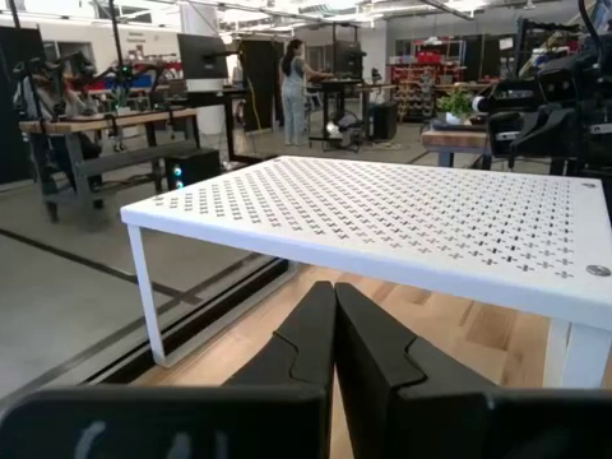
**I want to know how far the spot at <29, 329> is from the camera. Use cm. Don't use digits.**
one hundred ninety-two centimetres

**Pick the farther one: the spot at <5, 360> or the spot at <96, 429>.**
the spot at <5, 360>

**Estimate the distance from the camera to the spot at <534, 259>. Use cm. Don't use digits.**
twenty centimetres

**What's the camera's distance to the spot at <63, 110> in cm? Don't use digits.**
three hundred twenty-two centimetres

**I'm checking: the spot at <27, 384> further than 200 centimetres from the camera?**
no

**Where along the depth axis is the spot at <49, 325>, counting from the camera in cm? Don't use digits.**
one hundred ninety-five centimetres

